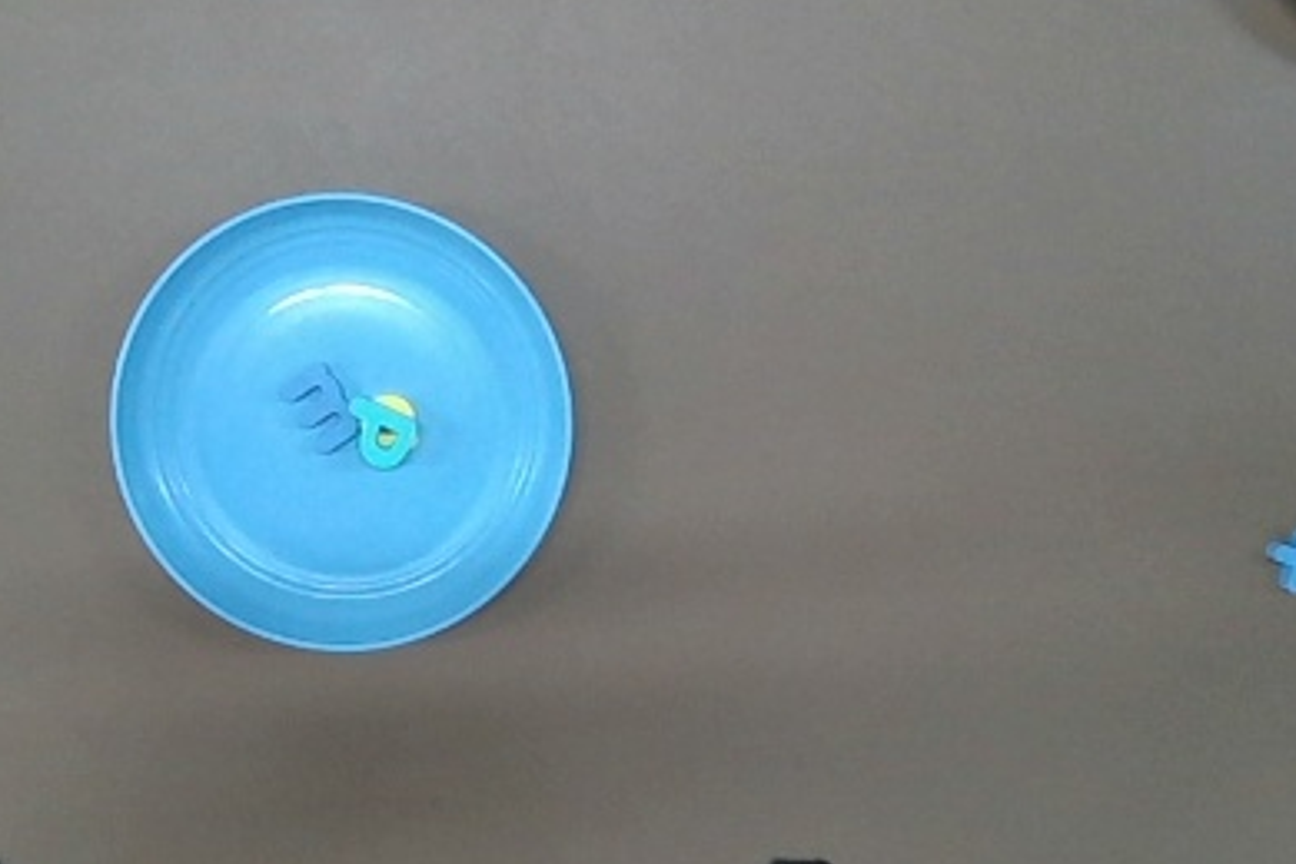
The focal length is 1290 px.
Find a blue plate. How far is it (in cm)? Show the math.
Position in the image: (340, 413)
Edges: (111, 422), (569, 422)
Apparent span = 569 - 111 = 458 px
Real span ~ 19.6 cm
Depth = focal length * real span / apparent span = 1290 * 19.6 / 458 = 55.2 cm
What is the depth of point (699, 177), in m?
0.569
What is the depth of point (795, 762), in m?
0.595
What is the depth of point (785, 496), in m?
0.584
